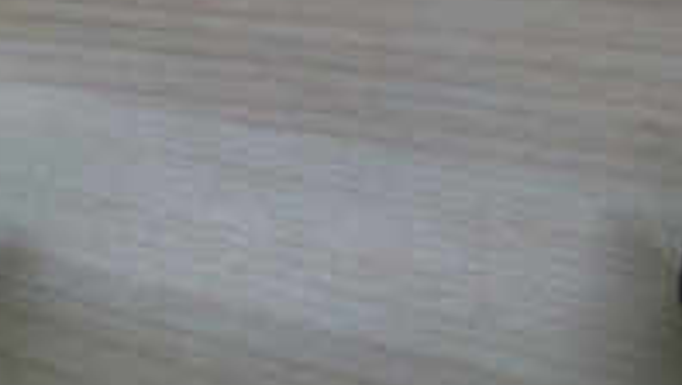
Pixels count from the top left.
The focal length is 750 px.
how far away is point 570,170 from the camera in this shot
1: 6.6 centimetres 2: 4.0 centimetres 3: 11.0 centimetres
3: 11.0 centimetres
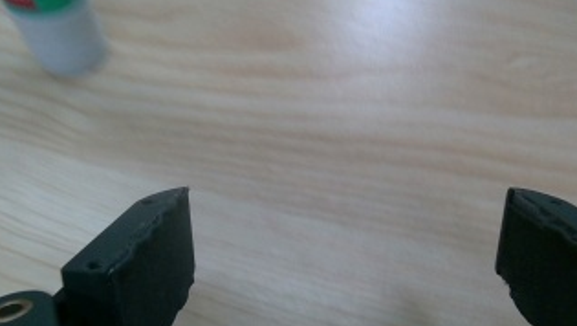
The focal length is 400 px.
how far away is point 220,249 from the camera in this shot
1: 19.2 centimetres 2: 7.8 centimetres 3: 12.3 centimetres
3: 12.3 centimetres
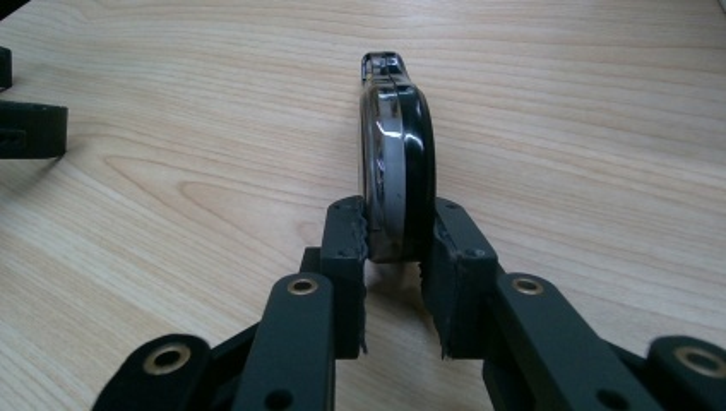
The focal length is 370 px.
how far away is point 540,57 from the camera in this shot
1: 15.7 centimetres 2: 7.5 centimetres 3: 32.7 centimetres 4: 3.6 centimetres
1: 15.7 centimetres
